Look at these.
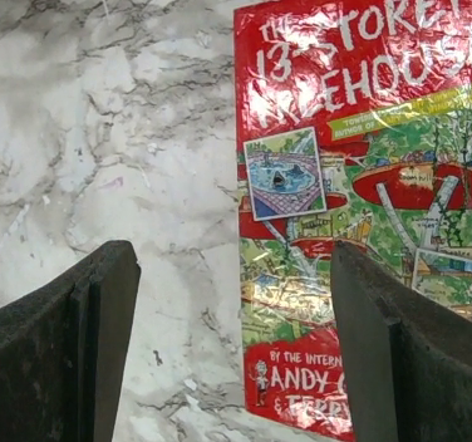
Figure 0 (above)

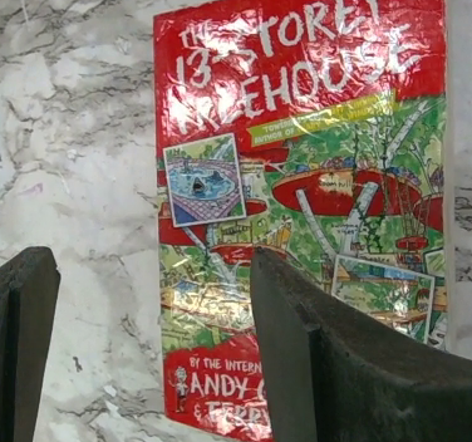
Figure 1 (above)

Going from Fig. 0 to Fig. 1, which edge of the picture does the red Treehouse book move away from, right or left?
Right
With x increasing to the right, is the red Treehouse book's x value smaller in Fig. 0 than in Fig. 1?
No
